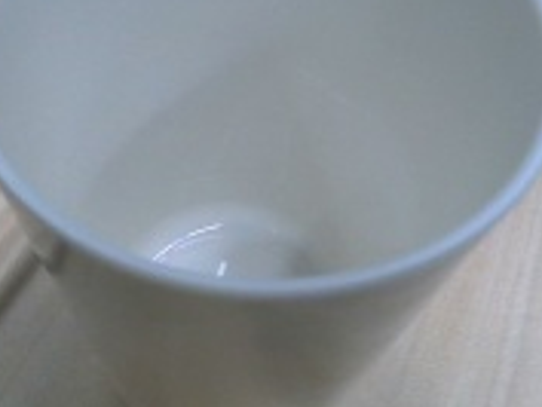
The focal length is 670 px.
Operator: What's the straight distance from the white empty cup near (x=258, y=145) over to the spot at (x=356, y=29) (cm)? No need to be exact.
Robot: About 4 centimetres apart.
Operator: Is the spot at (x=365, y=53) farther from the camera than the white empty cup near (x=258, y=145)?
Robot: no
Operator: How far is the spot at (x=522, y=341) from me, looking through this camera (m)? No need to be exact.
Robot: The spot at (x=522, y=341) sits about 0.17 metres away.
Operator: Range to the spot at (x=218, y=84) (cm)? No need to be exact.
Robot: Estimated at 13 centimetres.
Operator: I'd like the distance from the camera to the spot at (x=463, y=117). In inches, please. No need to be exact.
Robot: 4 inches or so.
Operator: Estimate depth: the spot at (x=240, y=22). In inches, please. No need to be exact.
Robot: 5 inches.
